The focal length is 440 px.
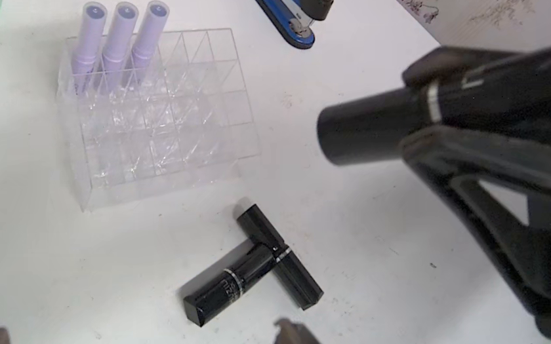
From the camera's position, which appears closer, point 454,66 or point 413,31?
point 454,66

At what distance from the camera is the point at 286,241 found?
393mm

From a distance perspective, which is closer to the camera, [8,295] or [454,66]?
[454,66]

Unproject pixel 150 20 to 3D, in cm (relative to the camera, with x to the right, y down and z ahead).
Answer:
(-8.5, -9.8, 28.8)

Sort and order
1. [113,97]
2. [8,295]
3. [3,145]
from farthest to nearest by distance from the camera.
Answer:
[113,97] > [3,145] > [8,295]

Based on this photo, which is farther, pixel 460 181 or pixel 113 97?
pixel 113 97

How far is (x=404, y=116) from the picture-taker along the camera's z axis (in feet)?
0.446

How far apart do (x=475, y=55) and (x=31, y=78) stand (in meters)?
0.324

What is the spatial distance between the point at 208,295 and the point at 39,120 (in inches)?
7.06

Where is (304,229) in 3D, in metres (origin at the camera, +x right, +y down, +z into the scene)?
(0.019, 0.044, 0.409)

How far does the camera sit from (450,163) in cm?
13.2

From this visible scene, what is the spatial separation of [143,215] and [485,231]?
0.237m

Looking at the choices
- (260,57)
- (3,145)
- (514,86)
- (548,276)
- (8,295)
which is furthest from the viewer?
(260,57)

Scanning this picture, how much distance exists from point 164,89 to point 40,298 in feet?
0.659

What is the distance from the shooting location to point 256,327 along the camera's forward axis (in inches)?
13.57

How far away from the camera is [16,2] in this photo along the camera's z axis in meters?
0.354

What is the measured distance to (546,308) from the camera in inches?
6.66

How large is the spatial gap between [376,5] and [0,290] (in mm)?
586

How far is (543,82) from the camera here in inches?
4.72

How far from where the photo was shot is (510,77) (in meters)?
0.124

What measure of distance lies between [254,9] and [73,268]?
1.174 feet

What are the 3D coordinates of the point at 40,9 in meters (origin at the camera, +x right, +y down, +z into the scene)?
(-0.220, -0.143, 0.365)

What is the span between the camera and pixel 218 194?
378mm
